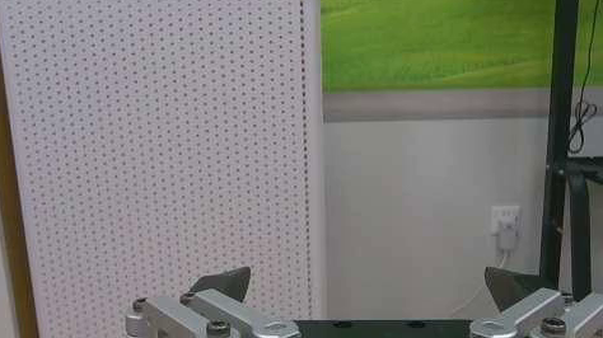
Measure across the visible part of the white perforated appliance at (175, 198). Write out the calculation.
Real size ≈ 55.1 cm
Endpoints: (22, 202), (323, 195)
Size in the image = √((323 − 22)² + (202 − 195)²) = 301 px
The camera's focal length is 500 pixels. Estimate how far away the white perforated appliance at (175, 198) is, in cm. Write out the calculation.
Distance from the camera = focal length × real size ÷ size in the image = 500 × 55.1 ÷ 301 = 91.5 cm
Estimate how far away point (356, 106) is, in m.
1.386
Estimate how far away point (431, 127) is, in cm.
139.9
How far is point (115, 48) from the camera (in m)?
0.851
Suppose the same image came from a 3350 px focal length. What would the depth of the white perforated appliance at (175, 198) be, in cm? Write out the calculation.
Distance from the camera = focal length × real size ÷ size in the image = 3350 × 55.1 ÷ 301 = 613.2 cm
